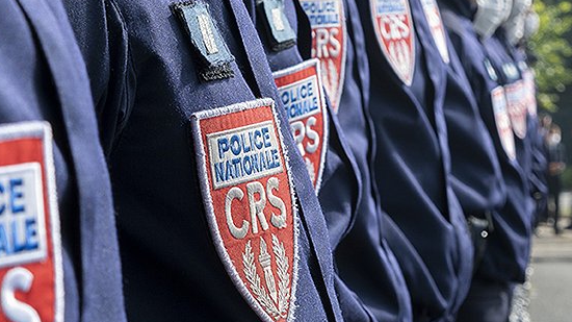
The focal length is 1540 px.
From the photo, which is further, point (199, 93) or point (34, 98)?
point (199, 93)

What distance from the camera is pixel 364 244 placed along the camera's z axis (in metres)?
2.47

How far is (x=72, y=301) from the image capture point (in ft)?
3.50

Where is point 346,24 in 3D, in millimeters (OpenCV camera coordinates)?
(106, -236, 2690)

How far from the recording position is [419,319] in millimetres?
3124

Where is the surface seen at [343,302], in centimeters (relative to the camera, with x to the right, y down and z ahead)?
(8, 20, 214)

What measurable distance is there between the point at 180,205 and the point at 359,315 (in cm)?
82

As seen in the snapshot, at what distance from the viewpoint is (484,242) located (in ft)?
13.0

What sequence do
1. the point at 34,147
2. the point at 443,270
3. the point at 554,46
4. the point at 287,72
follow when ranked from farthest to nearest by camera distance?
1. the point at 554,46
2. the point at 443,270
3. the point at 287,72
4. the point at 34,147

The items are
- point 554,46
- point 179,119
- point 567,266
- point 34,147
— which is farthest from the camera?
point 554,46

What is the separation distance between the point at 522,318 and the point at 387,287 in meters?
6.25

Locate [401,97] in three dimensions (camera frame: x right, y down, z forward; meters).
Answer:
(0.23, -0.13, 3.05)

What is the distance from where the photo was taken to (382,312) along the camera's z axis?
255 centimetres

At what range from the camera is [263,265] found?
59.2 inches

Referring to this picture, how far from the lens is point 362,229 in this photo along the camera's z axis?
2448 millimetres

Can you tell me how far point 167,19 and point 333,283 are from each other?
42 cm

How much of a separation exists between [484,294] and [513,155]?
0.44m

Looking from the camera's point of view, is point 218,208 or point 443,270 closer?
point 218,208

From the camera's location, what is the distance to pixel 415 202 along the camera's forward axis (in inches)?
118

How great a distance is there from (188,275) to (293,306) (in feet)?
0.46

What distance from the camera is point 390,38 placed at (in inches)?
121

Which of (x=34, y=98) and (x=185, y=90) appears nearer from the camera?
(x=34, y=98)

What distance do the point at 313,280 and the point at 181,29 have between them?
0.33 metres
